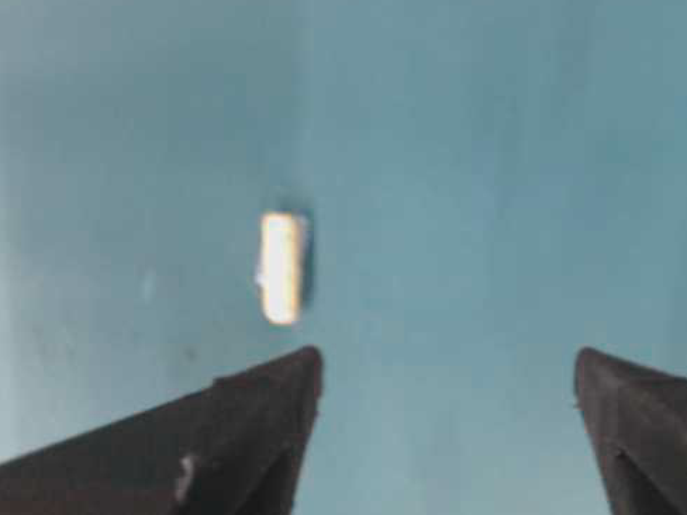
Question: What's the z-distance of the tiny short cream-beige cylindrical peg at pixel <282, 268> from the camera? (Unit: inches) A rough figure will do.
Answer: 9 inches

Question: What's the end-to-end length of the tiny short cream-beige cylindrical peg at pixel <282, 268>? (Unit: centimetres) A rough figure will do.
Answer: 3 centimetres

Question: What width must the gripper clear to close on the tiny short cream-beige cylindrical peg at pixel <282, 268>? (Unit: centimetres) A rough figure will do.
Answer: 1 centimetre

